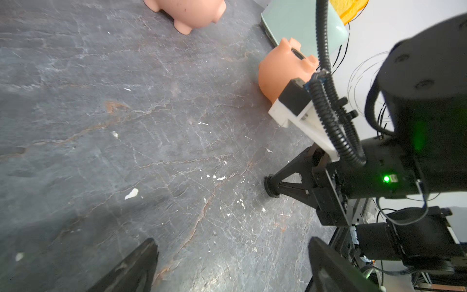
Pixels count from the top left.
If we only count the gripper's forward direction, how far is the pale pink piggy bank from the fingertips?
22.8 cm or so.
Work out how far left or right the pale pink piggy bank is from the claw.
About 5.5 cm to the left, I think.
